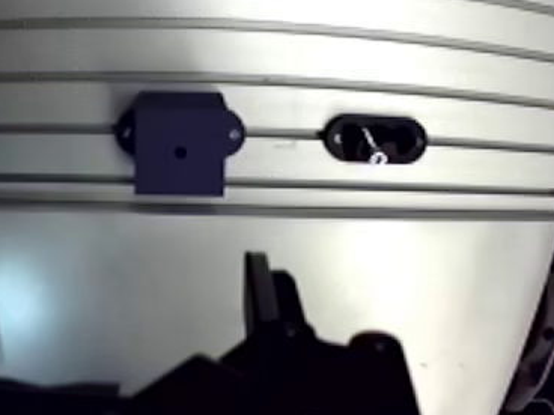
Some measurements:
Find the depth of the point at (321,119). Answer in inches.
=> 21.3 inches
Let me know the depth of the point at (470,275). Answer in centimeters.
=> 62.4 centimeters
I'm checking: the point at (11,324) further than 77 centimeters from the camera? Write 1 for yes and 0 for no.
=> 0
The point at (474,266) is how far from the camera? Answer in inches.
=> 24.4 inches
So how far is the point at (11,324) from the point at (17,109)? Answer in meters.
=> 0.236 meters
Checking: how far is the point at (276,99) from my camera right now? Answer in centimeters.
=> 52.9 centimeters
